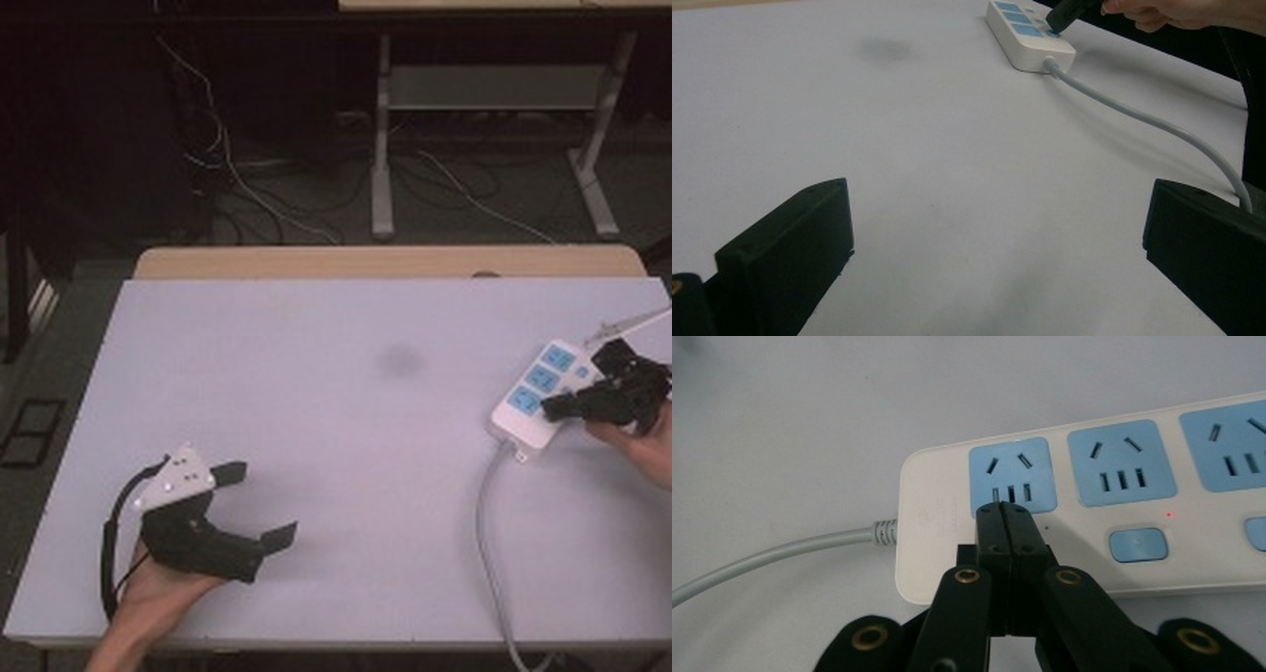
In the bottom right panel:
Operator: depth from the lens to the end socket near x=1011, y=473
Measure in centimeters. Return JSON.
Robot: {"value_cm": 12.5}
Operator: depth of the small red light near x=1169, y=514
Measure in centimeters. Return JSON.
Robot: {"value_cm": 10.5}
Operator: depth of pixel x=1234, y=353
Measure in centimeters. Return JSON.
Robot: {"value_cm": 15.0}
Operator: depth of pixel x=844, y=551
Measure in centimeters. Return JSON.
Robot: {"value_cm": 16.5}
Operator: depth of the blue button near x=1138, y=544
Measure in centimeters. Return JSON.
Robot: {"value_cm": 10.4}
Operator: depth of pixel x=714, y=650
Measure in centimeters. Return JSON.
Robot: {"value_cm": 16.4}
